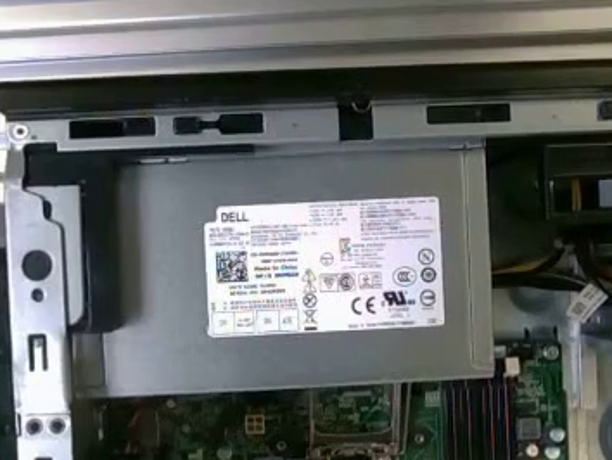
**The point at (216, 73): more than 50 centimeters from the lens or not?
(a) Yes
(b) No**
b

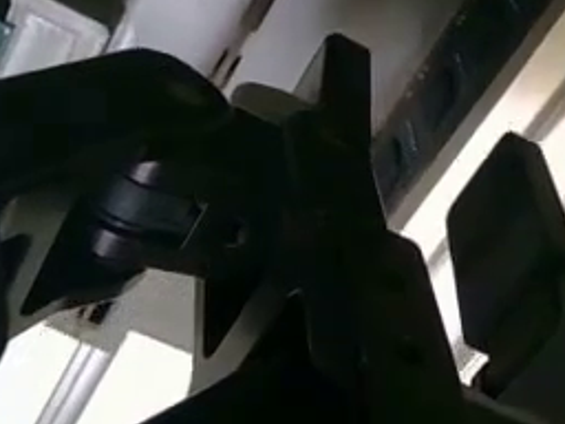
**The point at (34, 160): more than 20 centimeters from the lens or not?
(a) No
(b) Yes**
a

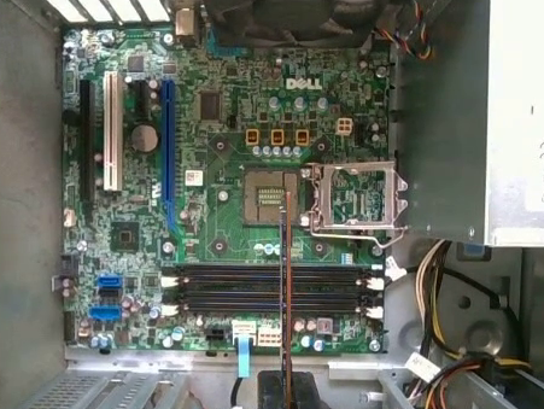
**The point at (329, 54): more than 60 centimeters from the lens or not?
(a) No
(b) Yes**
a

